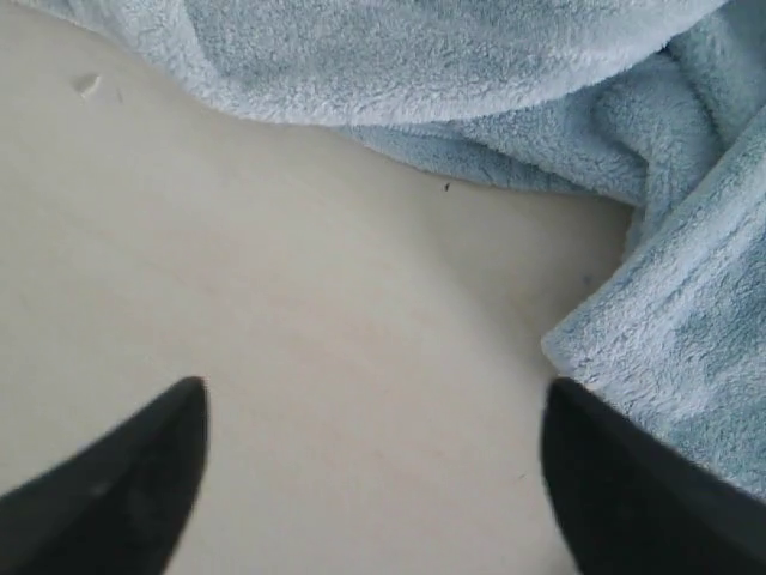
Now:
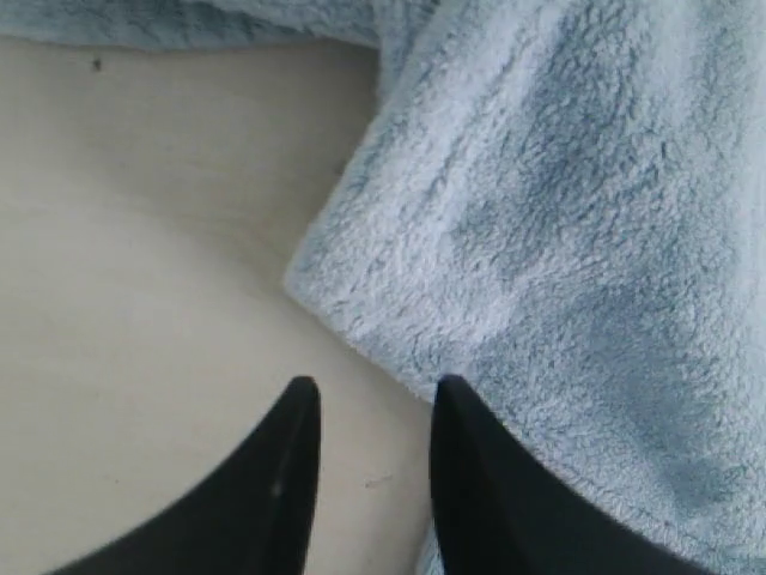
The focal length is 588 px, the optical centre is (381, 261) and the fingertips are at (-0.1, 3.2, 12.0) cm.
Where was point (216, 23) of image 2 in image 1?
[530, 176]
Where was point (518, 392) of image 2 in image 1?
[704, 463]
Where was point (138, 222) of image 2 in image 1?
[443, 285]
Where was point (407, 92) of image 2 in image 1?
[667, 235]
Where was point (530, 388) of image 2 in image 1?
[714, 463]
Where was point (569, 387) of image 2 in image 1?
[744, 470]
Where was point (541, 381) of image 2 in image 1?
[723, 460]
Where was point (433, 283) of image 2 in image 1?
[656, 362]
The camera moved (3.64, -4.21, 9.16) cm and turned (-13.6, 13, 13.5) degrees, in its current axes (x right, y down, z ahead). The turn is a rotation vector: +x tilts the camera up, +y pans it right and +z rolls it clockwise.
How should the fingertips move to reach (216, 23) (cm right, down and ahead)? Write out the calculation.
Match in image 1: (530, 176)
Lens distortion: small
Corrected for the turn = (530, 176) rotated by (13.6, -13, -13.5) degrees = (358, 12)
Disparity in x = 358 - 216 = 142 px
Pixels from centre = 358 - 381 = -23 px
Depth = (focal length × move right - pixels from centre × move ahead) / disparity = (588 × 3.64 - (-23) × 9.16) / 142 = (2140.32 - (-210.68)) / 142 = 2351 / 142 = 16.6 cm
Right of the camera = (x - centre x) × depth / focal length = (216 - 381) × 16.6 / 588 = -4.7 cm
Down from the camera = (y - centre y) × depth / focal length = (23 - 261) × 16.6 / 588 = -6.7 cm
From the fingertips = (right, down, depth) - fingertips = (-4.7, -6.7, 16.6) - (-0.1, 3.2, 12.0) = (-4.6, -9.9, 4.6) cm
Between the fingers? no
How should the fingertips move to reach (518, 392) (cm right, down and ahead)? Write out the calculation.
Match in image 1: (704, 463)
Lens distortion: small
Corrected for the turn = (704, 463) rotated by (13.6, -13, -13.5) degrees = (557, 250)
Disparity in y = 250 - 392 = -142 px
Pixels from centre = 250 - 261 = -11 px
Depth = (focal length × move down - pixels from centre × move ahead) / disparity = (588 × (-4.21) - (-11) × 9.16) / (-142) = (-2475.48 - (-100.76)) / (-142) = -2374.72 / (-142) = 16.7 cm
Right of the camera = (x - centre x) × depth / focal length = (518 - 381) × 16.7 / 588 = 3.9 cm
Down from the camera = (y - centre y) × depth / focal length = (392 - 261) × 16.7 / 588 = 3.7 cm
From the fingertips = (right, down, depth) - fingertips = (3.9, 3.7, 16.7) - (-0.1, 3.2, 12.0) = (4.0, 0.5, 4.7) cm
Between the fingers? no
